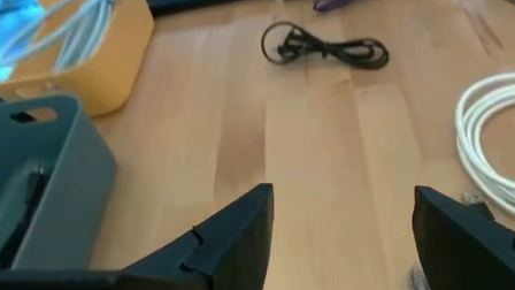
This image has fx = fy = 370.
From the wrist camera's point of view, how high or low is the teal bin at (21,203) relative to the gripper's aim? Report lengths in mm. down 132 millimetres
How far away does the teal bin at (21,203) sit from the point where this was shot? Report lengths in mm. 364 millimetres
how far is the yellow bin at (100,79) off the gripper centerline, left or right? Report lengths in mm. left 229 millimetres
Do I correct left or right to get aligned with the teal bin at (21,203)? left
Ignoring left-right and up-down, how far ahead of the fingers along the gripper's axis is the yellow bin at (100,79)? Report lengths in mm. 289 millimetres
